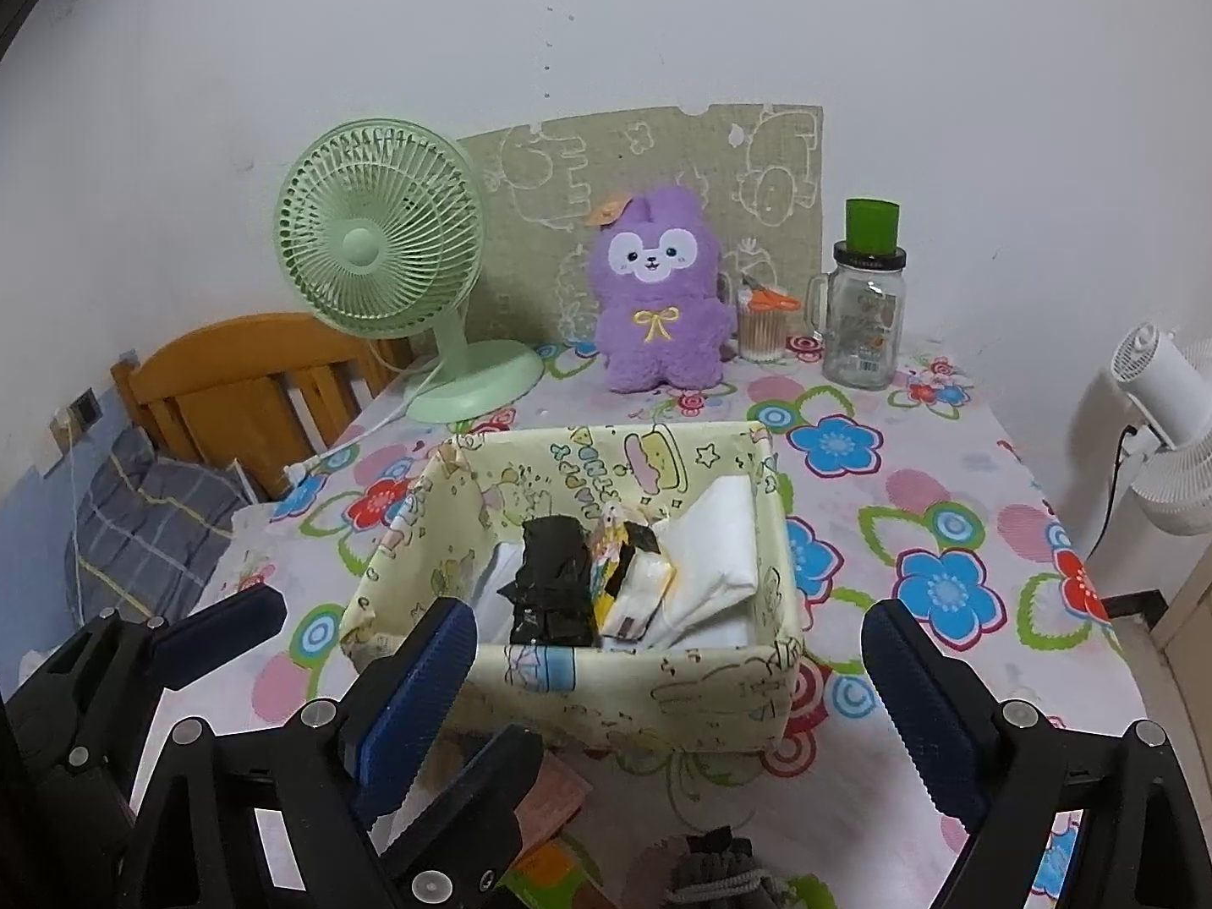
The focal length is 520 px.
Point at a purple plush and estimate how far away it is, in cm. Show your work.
Pixel: (664, 323)
Edges: (596, 297), (716, 284)
Apparent size = √((716 − 596)² + (297 − 284)²) = 121 px
Real size ≈ 12.4 cm
Distance from the camera = focal length × real size / apparent size = 520 × 12.4 / 121 = 53.3 cm
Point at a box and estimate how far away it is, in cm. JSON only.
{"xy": [697, 701], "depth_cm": 18.6}
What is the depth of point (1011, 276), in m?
0.534
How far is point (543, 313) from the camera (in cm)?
63.8
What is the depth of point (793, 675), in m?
0.180
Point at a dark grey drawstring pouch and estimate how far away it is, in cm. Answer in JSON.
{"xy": [706, 903], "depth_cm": 14.8}
